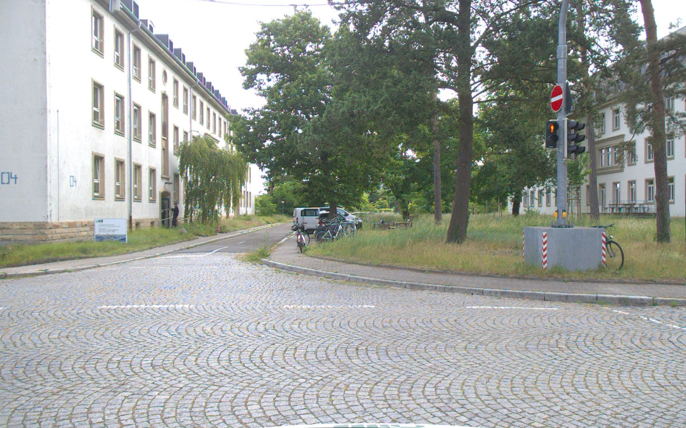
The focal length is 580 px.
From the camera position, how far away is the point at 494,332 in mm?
7138

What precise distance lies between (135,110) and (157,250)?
555 inches

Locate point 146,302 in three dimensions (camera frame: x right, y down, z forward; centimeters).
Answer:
(-341, 148, 974)

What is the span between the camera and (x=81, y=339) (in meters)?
6.79

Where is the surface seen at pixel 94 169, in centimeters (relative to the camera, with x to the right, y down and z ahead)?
(-1254, -191, 2842)

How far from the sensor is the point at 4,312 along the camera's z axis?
9.01m

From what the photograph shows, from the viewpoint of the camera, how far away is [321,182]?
32.5 meters

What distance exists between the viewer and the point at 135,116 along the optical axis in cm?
3543

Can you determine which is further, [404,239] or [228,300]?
[404,239]

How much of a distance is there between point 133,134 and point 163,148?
696 cm

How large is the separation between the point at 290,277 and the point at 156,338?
706 cm

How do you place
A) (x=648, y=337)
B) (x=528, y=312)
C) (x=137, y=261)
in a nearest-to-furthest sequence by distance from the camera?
(x=648, y=337), (x=528, y=312), (x=137, y=261)

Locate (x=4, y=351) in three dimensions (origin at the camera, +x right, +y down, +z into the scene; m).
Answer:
(-3.78, 1.48, 6.33)

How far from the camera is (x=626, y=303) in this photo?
10.3 metres

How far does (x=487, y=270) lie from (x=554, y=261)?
1.51 meters

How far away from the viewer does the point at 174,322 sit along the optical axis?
7.90 metres

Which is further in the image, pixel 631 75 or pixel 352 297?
pixel 631 75

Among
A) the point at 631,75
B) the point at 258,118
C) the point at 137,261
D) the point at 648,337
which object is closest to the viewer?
the point at 648,337

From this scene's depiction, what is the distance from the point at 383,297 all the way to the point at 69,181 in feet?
67.0

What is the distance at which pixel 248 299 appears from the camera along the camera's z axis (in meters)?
10.1

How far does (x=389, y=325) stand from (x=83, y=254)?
54.3 feet

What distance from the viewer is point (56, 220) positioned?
2437 centimetres

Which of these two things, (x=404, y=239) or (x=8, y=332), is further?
(x=404, y=239)
